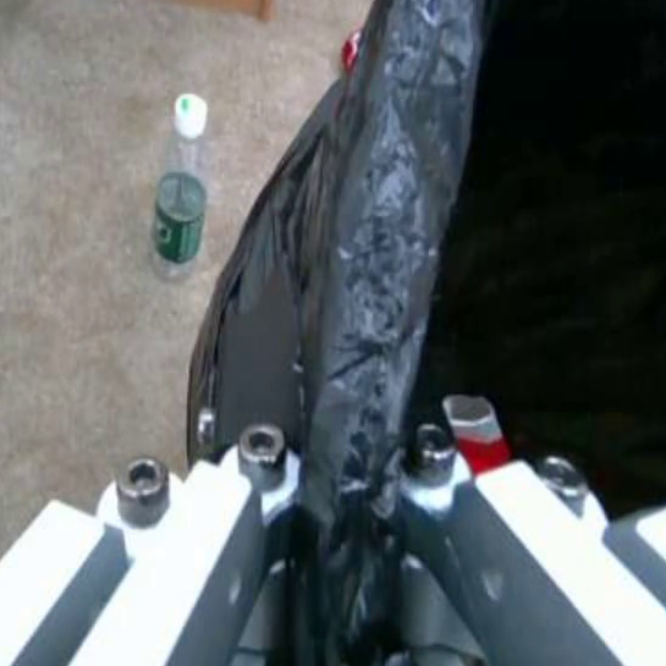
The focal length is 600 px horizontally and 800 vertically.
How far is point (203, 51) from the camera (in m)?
0.942
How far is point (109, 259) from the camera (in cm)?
70.5
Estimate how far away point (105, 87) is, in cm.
84.9
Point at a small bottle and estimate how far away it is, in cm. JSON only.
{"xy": [181, 196], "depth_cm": 65.0}
